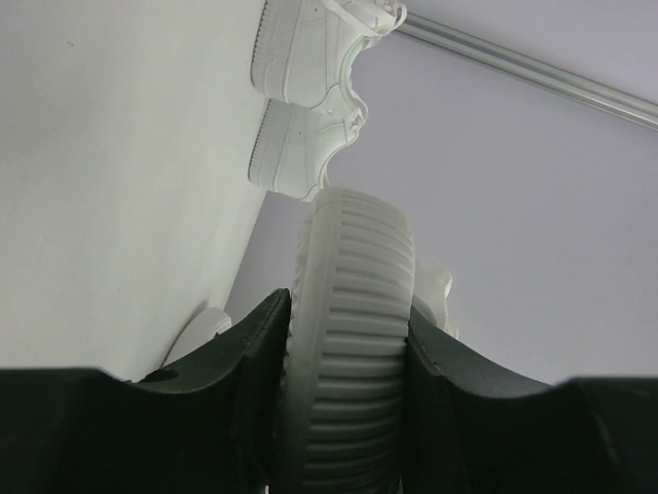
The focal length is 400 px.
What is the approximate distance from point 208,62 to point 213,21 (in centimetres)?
2.9

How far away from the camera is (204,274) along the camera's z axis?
1.631ft

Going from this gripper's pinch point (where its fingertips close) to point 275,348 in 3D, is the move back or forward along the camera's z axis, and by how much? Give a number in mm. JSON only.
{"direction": "back", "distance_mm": 46}

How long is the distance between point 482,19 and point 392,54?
0.525ft

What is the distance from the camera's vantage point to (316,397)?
0.09 meters

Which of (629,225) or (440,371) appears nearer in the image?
(440,371)

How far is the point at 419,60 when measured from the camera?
28.81 inches

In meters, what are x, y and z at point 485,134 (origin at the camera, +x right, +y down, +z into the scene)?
(0.279, -0.208, 0.736)

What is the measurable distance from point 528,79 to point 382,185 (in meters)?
0.33

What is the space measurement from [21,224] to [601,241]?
0.85 metres

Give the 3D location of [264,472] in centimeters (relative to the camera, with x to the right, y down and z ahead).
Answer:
(-1.6, 5.1, 9.1)

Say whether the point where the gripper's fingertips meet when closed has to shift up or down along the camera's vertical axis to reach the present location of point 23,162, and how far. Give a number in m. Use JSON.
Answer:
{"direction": "up", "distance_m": 0.057}

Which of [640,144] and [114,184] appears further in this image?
[640,144]

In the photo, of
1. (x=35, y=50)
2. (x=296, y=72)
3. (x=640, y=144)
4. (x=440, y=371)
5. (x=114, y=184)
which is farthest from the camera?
(x=640, y=144)

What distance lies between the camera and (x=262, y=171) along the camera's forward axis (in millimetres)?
520

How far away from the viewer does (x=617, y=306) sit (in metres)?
0.74

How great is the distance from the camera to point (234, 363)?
78 mm

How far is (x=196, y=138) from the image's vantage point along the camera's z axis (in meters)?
0.34

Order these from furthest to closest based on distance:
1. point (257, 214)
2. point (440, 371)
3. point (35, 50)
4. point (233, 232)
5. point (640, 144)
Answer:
point (640, 144) > point (257, 214) > point (233, 232) > point (35, 50) > point (440, 371)

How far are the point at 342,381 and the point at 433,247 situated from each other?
681 mm

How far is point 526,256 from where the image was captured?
2.439ft

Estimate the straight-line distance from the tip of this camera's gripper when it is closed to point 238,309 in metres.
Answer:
0.64

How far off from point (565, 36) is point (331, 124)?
43.6 centimetres

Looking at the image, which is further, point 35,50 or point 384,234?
point 35,50

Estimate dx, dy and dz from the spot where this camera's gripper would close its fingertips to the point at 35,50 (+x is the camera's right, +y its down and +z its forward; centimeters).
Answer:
(-12.3, -9.9, 1.2)

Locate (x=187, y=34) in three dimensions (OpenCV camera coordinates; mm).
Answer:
(-98, -142, 266)

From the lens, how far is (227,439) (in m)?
0.06
